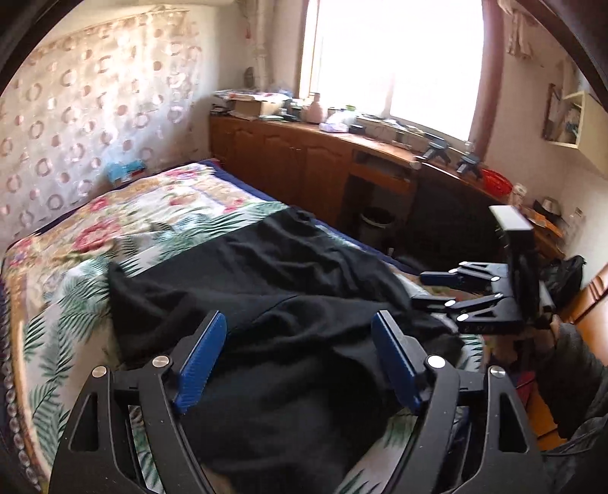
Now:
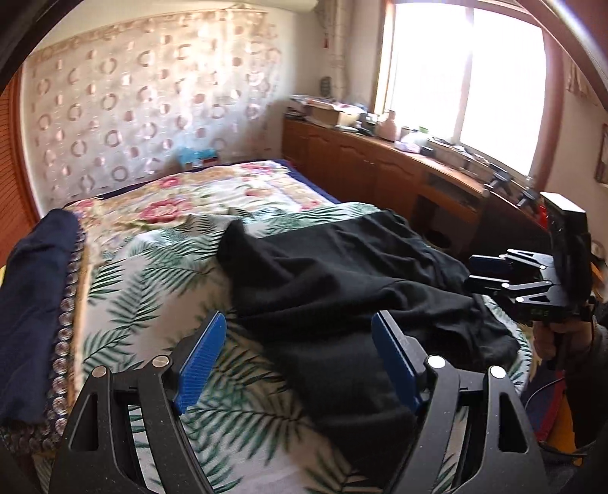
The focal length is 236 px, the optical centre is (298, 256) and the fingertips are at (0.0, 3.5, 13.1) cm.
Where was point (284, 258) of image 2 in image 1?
[158, 294]
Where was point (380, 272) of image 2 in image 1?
[276, 286]
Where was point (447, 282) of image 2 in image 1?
[360, 284]
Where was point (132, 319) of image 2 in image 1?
[56, 371]
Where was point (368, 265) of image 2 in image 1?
[262, 280]
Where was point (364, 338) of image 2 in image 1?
[246, 374]
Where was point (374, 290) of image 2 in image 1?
[253, 318]
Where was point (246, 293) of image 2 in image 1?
[124, 341]
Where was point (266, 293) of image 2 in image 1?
[140, 338]
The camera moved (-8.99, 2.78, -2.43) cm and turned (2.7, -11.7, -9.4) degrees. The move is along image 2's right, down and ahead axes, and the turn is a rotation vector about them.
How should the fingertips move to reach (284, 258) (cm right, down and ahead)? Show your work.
In image 1: (158, 294)
Lens distortion: too large to triangulate
Depth by eye ≈ 26.8 cm
Right of the camera = (x - centre x) * depth / focal length = (284 - 298) * 26.8 / 236 = -1.6 cm
Down from the camera = (y - centre y) * depth / focal length = (258 - 256) * 26.8 / 236 = 0.2 cm
From the fingertips = (right, down, depth) - fingertips = (-1.6, 0.2, 26.8) - (0.0, 3.5, 13.1) = (-1.6, -3.3, 13.7) cm
Between the fingers? no
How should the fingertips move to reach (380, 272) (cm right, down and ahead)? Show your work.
In image 1: (276, 286)
Lens distortion: too large to triangulate
Depth by eye ≈ 30.8 cm
Right of the camera ≈ 11.3 cm
Down from the camera ≈ 2.2 cm
From the fingertips = (right, down, depth) - fingertips = (11.3, 2.2, 30.8) - (0.0, 3.5, 13.1) = (11.3, -1.3, 17.7) cm
Between the fingers? no
